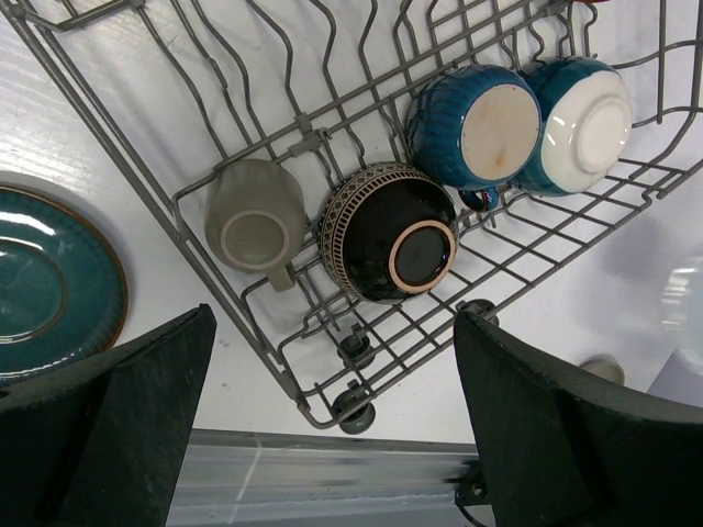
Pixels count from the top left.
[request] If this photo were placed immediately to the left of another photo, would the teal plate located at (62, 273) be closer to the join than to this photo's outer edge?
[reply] No.
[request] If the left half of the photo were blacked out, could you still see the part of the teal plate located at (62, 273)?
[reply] No.
